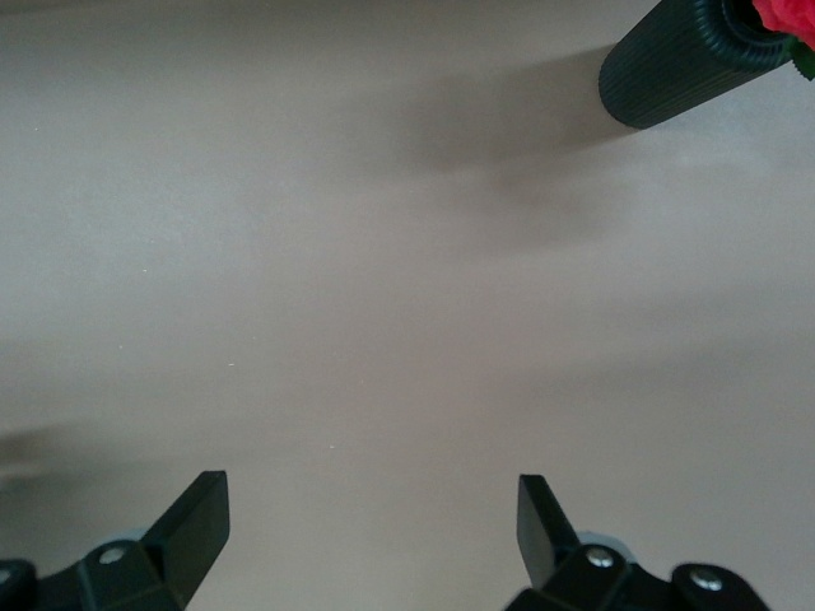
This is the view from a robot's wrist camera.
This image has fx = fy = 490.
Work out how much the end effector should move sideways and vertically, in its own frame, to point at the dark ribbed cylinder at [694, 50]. Right 0.227 meters, up 0.228 meters
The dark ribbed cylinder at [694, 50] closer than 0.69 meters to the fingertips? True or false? True
